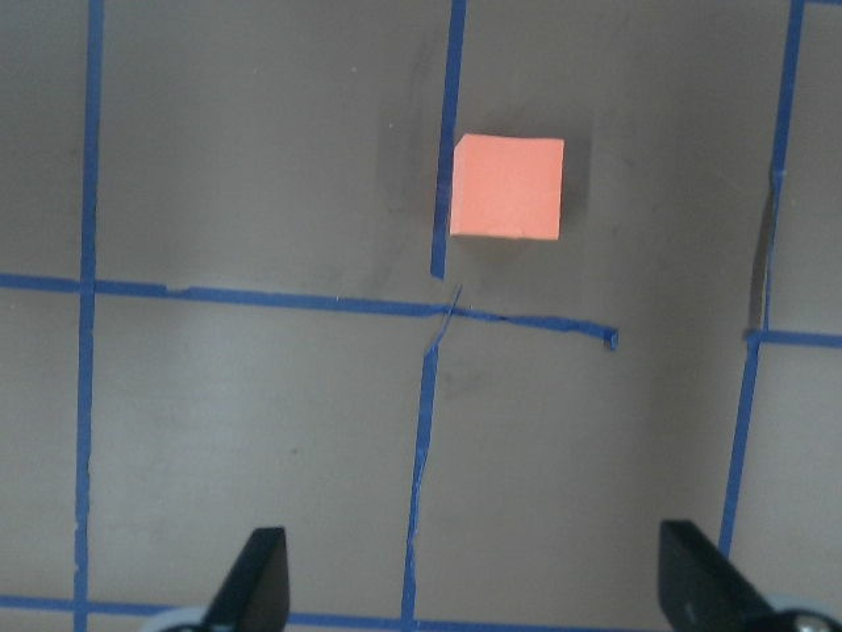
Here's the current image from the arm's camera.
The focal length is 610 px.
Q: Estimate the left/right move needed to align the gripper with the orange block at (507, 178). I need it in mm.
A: 37 mm to the right
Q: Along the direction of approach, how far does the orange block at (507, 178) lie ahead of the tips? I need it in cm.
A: 22.4 cm
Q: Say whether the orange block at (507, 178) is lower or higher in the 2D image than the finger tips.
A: higher
